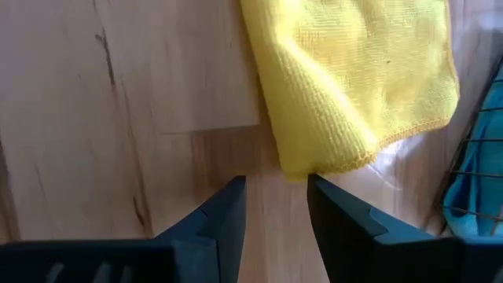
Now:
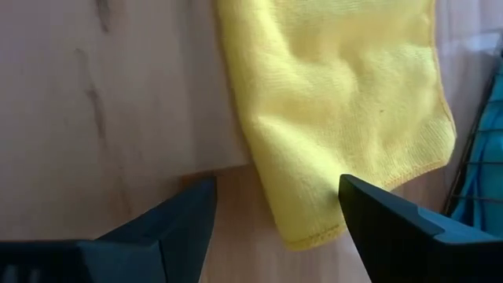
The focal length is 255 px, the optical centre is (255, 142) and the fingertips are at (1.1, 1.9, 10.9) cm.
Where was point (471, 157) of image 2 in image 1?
[473, 135]
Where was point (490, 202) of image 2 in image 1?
[488, 177]
